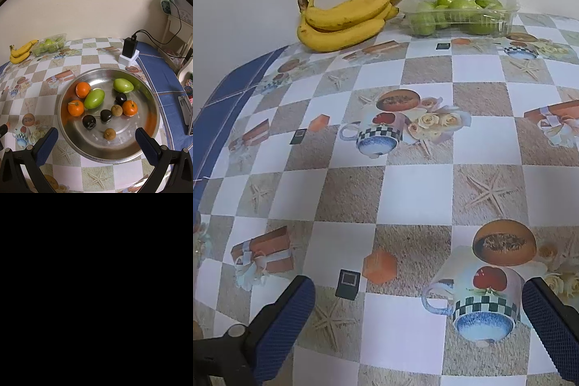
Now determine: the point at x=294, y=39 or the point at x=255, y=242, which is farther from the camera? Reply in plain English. Farther: the point at x=294, y=39
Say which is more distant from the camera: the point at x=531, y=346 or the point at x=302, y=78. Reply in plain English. The more distant is the point at x=302, y=78.
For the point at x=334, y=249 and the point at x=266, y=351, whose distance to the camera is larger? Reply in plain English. The point at x=334, y=249 is farther.
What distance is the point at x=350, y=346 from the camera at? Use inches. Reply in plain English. Approximately 6.9 inches.
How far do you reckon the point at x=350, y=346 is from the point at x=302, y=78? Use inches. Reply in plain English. It's about 15.6 inches.
